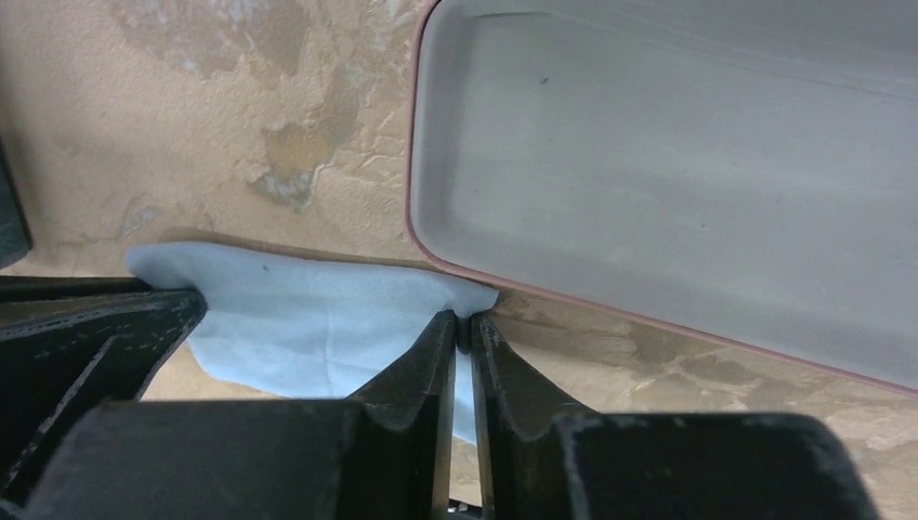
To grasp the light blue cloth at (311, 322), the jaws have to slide left.
